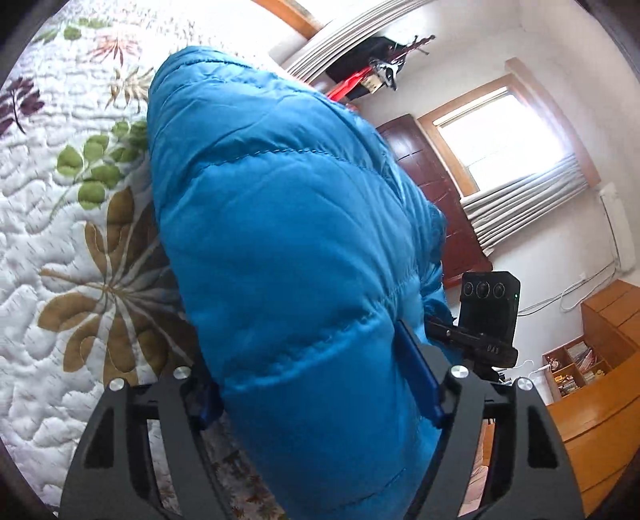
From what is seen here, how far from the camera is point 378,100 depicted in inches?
80.24

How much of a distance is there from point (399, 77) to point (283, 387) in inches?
106.52

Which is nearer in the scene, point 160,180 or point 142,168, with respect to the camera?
point 160,180

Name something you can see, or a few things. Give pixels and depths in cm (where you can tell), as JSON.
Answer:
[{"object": "blue puffer jacket", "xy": [280, 247], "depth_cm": 7.3}, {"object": "window", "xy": [500, 131]}, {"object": "quilted bedspread", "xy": [60, 247]}, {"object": "dark wooden door", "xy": [432, 191], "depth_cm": 199.5}]

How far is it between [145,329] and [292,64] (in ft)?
6.462

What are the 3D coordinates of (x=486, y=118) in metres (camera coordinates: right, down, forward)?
(1.646, -1.457, 1.721)

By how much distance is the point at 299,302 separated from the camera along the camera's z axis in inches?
2.90

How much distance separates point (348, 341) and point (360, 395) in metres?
0.021

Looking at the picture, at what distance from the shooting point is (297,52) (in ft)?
4.354

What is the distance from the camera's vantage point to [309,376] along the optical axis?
7.0 cm

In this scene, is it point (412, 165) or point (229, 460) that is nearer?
point (229, 460)

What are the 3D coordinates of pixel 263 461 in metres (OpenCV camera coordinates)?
(-0.023, 0.078, 0.072)

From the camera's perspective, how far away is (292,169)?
8.0 cm

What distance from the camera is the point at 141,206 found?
0.118m

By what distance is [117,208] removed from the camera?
0.104 metres

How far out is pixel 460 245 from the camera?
2004 mm

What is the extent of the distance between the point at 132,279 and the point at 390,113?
262.2 cm

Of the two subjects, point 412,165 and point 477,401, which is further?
point 412,165
